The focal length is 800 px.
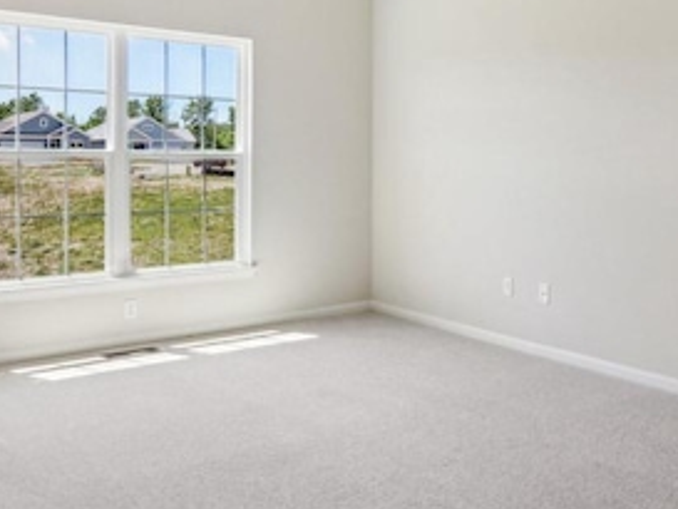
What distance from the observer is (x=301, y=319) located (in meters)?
5.89

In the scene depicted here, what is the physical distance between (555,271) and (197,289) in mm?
2357

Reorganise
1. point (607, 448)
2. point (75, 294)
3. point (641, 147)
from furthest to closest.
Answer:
point (75, 294), point (641, 147), point (607, 448)

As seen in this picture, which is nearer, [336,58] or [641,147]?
[641,147]

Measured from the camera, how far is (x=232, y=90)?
558 cm

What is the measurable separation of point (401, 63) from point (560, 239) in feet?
6.38

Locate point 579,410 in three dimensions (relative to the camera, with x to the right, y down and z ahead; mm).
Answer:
(1155, 735, 3803)

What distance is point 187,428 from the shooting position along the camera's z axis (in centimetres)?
374

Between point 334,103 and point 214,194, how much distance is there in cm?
112

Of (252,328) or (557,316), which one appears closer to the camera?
(557,316)

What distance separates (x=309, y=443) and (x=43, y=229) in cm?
239

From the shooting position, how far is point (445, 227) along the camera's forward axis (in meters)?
5.48

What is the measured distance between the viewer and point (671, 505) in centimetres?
278

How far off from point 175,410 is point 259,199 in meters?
2.03

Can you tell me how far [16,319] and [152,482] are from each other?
215cm

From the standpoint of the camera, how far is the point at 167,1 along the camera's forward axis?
513 cm

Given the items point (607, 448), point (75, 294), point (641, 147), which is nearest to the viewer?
point (607, 448)

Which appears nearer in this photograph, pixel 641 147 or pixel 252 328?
pixel 641 147

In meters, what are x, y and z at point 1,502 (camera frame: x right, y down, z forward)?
(-1.16, 0.84, 3.04)

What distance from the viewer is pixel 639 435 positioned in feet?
11.3

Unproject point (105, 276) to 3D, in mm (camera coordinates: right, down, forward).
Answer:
(-1426, 114, 5181)

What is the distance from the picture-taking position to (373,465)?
3.25 metres

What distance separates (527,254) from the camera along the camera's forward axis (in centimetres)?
484
